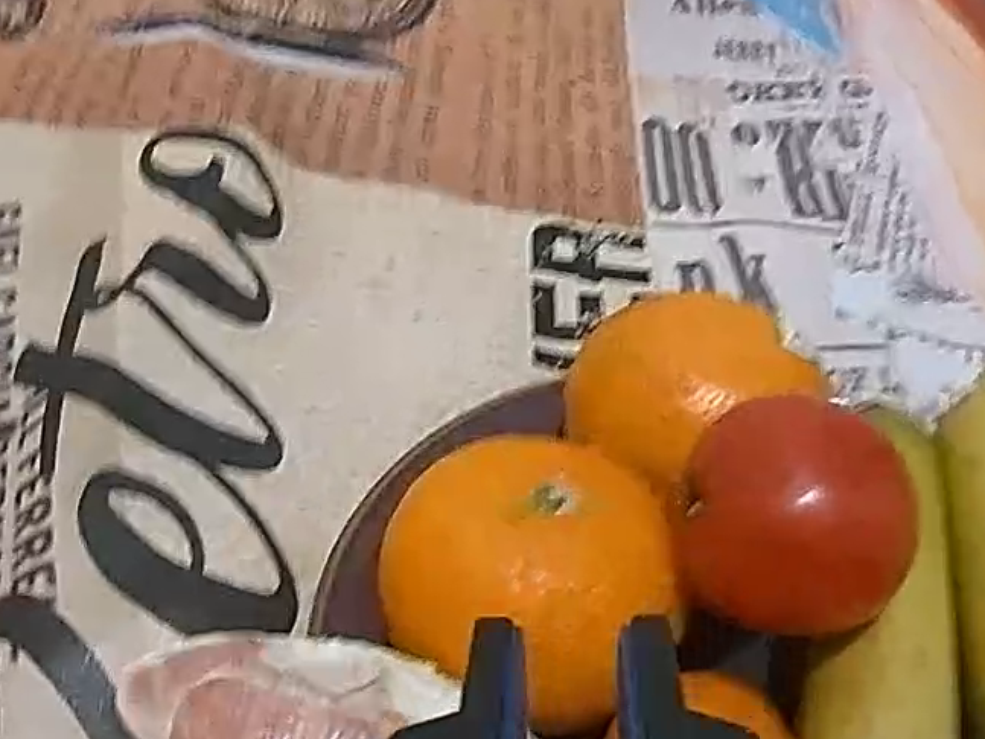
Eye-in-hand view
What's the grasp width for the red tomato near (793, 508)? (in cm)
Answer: 4
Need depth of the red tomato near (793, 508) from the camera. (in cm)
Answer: 16
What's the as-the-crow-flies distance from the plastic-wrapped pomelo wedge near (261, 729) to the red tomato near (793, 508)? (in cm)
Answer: 10
